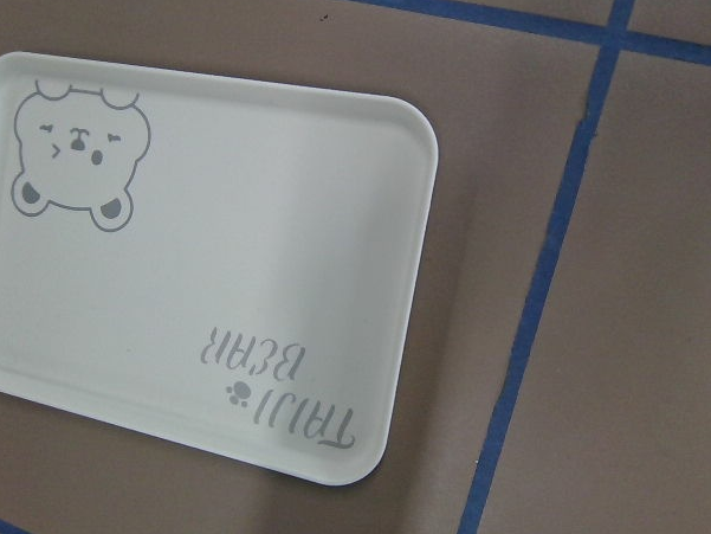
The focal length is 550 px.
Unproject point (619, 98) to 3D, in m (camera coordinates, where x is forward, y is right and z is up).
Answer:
(0.289, 0.139, 0.089)

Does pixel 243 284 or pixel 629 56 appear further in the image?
pixel 243 284

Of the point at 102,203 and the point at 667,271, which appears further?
the point at 102,203

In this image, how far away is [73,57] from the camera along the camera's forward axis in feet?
1.172

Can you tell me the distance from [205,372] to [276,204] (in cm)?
11.4

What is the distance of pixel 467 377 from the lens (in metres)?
0.307

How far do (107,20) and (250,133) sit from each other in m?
0.125

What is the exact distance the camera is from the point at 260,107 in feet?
1.079

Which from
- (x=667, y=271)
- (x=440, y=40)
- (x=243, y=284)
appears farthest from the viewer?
(x=243, y=284)

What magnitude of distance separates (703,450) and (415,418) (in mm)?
150

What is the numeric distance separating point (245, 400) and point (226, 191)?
0.129 metres

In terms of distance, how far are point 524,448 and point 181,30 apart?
12.66 inches

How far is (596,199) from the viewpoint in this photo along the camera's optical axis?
0.957 feet

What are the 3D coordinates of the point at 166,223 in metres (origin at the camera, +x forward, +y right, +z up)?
(0.344, -0.119, 0.028)

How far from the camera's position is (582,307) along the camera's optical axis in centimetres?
29.4

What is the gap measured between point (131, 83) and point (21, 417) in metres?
0.236

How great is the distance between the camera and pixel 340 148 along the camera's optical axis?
319mm

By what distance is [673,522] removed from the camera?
0.941 feet

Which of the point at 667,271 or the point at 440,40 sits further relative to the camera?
the point at 440,40

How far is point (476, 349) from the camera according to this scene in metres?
0.306

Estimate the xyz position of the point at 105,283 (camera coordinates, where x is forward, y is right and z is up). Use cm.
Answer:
(35.4, -16.2, -1.1)

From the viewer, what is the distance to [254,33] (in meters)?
0.331

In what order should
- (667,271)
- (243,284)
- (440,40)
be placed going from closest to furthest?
(667,271) → (440,40) → (243,284)
